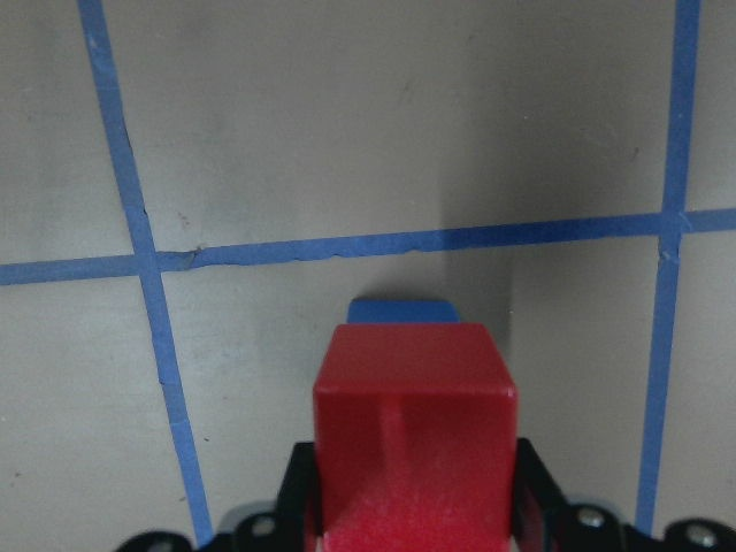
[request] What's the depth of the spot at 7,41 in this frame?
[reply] It's 21.9 cm away.
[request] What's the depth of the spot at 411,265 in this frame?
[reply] It's 24.5 cm away.
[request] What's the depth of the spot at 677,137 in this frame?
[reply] It's 22.7 cm away.
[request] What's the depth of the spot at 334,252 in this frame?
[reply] It's 24.4 cm away.
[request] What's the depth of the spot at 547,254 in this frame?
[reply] It's 24.3 cm away.
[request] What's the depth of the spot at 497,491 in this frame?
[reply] It's 13.4 cm away.
